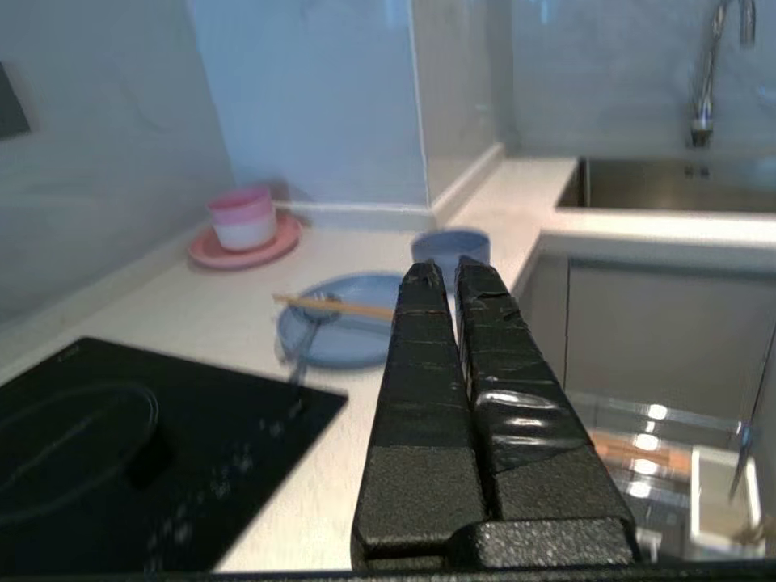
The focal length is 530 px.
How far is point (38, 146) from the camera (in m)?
0.681
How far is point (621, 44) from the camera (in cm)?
125.6
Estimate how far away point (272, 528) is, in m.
0.376
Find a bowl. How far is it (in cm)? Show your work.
Location: (242, 211)
Endpoints: (214, 227), (274, 210)
Apparent size = sqrt((274 - 214)^2 + (227 - 210)^2) = 62 px
Real size: about 10.0 cm
Depth = focal length * real size / apparent size = 530 * 10.0 / 62 = 85.5 cm
